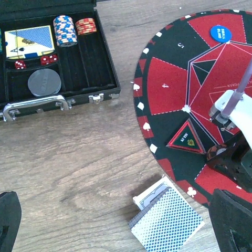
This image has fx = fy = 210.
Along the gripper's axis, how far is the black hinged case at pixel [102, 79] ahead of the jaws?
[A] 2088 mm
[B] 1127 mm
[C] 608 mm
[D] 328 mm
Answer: D
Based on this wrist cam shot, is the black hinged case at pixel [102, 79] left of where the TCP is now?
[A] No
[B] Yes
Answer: B
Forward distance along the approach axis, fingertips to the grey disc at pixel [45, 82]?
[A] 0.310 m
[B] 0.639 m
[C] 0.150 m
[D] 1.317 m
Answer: A
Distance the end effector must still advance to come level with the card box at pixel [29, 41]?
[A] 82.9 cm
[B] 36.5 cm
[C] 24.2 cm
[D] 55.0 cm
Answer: B
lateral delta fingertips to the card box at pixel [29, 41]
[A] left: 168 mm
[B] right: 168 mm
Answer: A
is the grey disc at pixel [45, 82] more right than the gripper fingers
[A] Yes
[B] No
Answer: B
